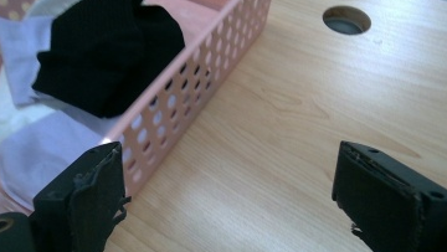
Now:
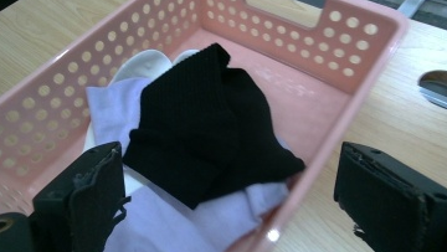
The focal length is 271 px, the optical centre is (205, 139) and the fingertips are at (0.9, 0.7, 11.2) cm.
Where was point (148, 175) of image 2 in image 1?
[58, 94]
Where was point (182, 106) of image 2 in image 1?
[90, 27]
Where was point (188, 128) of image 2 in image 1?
[94, 44]
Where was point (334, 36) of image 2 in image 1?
out of view
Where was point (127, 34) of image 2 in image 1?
out of view
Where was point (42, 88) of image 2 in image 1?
out of view
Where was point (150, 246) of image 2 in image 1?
[61, 163]
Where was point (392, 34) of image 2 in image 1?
out of view
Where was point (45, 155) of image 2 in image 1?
out of view
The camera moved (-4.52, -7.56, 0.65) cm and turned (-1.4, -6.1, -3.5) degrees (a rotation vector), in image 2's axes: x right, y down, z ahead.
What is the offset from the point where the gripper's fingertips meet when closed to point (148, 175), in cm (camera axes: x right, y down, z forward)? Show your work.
Match in image 1: (58, 94)
Lens distortion: small
Corrected for the turn = (58, 94) rotated by (1.4, 6.1, 3.5) degrees = (96, 82)
Shift in y = 82 − 175 = -93 px
Pixels from centre = 82 − 139 = -57 px
Depth = (focal length × move down − pixels from centre × move ahead) ÷ shift = (271 × (-7.56) − (-57) × 0.65) ÷ (-93) = (-2048.76 − (-37.05)) ÷ (-93) = -2011.71 ÷ (-93) = 21.6 cm
Right of the camera = (x − centre x) × depth ÷ focal length = (148 − 205) × 21.6 ÷ 271 = -4.5 cm
Down from the camera = (y − centre y) × depth ÷ focal length = (175 − 139) × 21.6 ÷ 271 = 2.9 cm
From the fingertips = (right, down, depth) − fingertips = (-4.5, 2.9, 21.6) − (0.9, 0.7, 11.2) = (-5.4, 2.2, 10.4) cm
Would closing now pinch that exact spot? no
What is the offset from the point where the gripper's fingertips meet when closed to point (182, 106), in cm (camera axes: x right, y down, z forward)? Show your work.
Match in image 1: (90, 27)
Lens distortion: small
Corrected for the turn = (90, 27) rotated by (1.4, 6.1, 3.5) degrees = (129, 18)
Shift in y = 18 − 106 = -88 px
Pixels from centre = 18 − 139 = -121 px
Depth = (focal length × move down − pixels from centre × move ahead) ÷ shift = (271 × (-7.56) − (-121) × 0.65) ÷ (-88) = (-2048.76 − (-78.65)) ÷ (-88) = -1970.11 ÷ (-88) = 22.4 cm
Right of the camera = (x − centre x) × depth ÷ focal length = (182 − 205) × 22.4 ÷ 271 = -1.9 cm
Down from the camera = (y − centre y) × depth ÷ focal length = (106 − 139) × 22.4 ÷ 271 = -2.7 cm
From the fingertips = (right, down, depth) − fingertips = (-1.9, -2.7, 22.4) − (0.9, 0.7, 11.2) = (-2.8, -3.4, 11.2) cm
Would closing now pinch that exact spot? no
